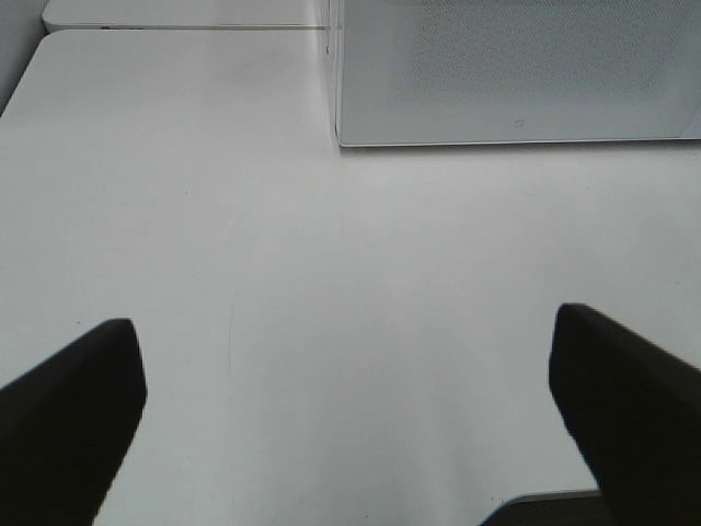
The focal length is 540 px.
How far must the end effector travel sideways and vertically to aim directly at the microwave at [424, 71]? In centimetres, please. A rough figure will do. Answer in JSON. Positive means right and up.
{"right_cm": 7, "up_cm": 4}

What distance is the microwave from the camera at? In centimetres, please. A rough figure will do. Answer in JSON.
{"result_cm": 48}

